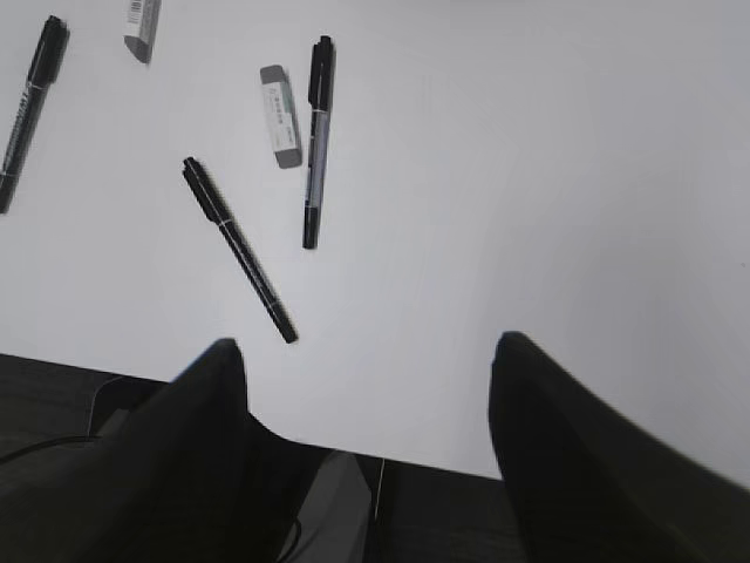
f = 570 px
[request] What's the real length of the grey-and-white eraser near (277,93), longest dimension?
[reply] 2.6 inches
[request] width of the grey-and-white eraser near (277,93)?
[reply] 0.8 inches
